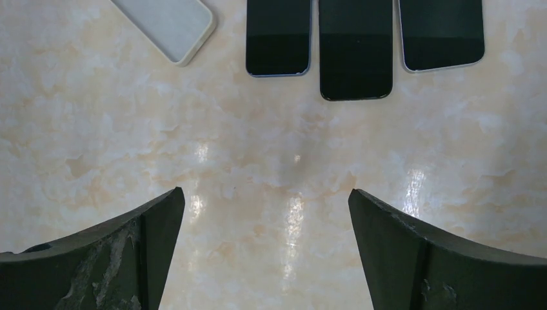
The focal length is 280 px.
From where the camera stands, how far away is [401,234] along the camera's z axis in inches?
3.58

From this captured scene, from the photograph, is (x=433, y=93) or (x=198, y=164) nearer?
(x=433, y=93)

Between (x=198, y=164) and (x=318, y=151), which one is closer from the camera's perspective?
(x=318, y=151)

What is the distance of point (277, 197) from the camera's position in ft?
1.019

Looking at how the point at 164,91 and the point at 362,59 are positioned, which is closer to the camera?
the point at 362,59

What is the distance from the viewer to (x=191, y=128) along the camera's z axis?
0.332 meters

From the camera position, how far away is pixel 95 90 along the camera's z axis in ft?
1.188

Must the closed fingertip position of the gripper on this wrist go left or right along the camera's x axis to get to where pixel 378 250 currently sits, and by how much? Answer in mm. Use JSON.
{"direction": "right", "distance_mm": 45}

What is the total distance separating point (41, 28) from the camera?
380mm

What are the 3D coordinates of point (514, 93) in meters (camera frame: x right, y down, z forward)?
(0.225, -0.059, 0.258)

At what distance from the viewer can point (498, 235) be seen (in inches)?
10.35

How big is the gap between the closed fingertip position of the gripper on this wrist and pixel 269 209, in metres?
0.169

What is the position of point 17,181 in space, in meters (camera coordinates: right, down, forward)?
(-0.368, 0.036, 0.395)

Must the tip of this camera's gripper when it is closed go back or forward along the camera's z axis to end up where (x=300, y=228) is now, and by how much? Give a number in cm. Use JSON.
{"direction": "forward", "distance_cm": 15.7}

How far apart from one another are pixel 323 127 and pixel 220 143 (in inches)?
4.66

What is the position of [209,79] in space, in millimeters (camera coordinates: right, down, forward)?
(-75, -91, 326)

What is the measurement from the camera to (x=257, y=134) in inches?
12.37

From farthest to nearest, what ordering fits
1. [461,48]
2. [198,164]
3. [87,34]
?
[87,34]
[198,164]
[461,48]

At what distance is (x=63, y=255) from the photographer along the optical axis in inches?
2.55

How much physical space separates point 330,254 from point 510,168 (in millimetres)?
191

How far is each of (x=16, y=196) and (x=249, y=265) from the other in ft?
1.172

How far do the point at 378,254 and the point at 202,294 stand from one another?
0.288 m

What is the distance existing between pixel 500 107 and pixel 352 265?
0.210m

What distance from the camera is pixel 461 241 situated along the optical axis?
0.273ft

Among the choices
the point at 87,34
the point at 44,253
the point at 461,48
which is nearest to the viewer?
the point at 44,253

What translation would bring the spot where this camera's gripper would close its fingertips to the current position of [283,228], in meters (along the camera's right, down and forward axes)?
(0.015, 0.059, 0.161)

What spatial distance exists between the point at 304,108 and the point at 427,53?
130 millimetres
